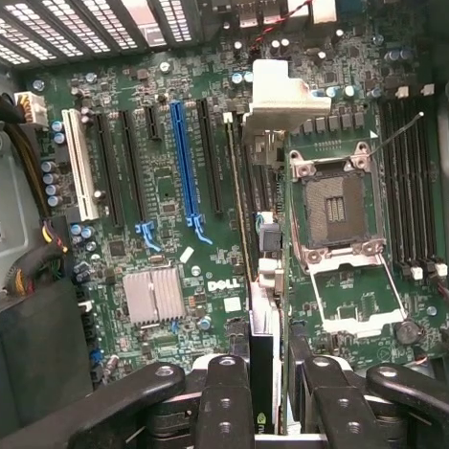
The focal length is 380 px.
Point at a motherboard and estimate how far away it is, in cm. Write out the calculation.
Location: (187, 214)
Edges: (71, 233), (438, 178)
Size in the image = √((438 − 71)² + (233 − 178)²) = 371 px
True size ≈ 30.4 cm
Distance = focal length × true size ÷ size in the image = 380 × 30.4 ÷ 371 = 31.1 cm
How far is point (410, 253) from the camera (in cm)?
31.3
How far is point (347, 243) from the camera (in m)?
0.312
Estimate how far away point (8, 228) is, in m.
0.261
